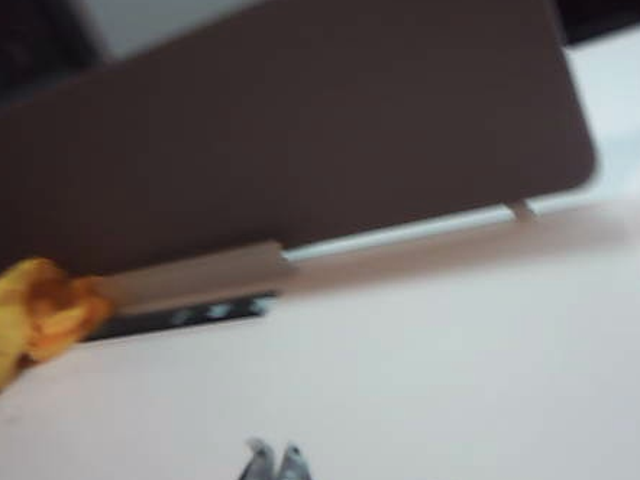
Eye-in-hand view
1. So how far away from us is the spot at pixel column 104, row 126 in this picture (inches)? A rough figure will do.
Around 36 inches.
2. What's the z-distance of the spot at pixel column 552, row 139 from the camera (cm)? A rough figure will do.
71 centimeters, roughly.
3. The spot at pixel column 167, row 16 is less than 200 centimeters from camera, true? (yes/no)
No.
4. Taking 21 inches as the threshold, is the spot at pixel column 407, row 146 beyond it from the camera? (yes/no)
Yes.
